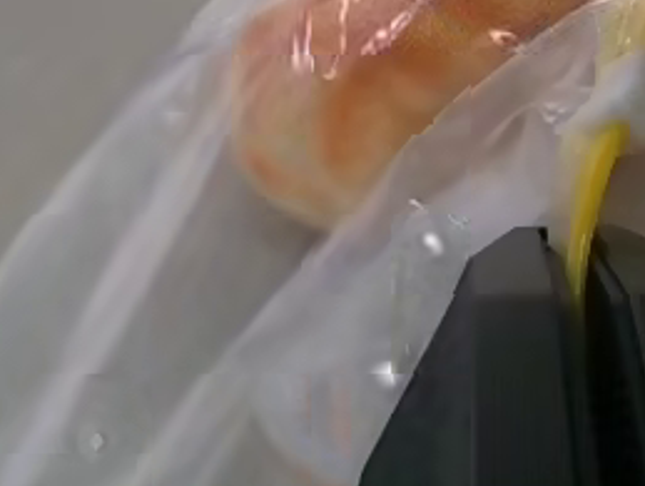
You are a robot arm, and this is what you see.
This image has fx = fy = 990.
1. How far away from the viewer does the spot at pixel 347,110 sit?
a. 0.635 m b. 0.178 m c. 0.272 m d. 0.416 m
b
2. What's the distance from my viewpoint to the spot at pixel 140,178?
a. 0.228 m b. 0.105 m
a
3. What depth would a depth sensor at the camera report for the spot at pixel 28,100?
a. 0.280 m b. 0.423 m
a
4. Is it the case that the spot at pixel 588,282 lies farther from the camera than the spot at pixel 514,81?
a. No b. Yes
a
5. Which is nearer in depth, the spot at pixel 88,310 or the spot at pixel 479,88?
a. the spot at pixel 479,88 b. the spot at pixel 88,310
a
